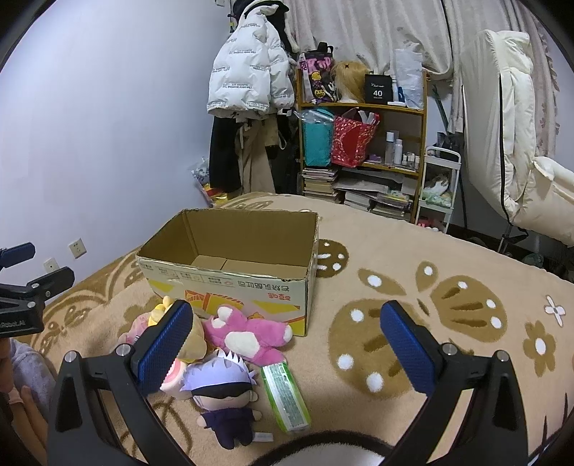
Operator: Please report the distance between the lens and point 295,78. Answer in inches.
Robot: 39.7 in.
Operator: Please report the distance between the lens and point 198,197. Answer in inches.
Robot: 55.6 in.
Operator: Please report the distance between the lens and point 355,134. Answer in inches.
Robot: 38.5 in.
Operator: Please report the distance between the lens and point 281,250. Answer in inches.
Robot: 15.0 in.
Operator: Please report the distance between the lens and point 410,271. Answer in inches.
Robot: 14.5 in.
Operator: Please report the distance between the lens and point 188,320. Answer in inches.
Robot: 3.8 in.
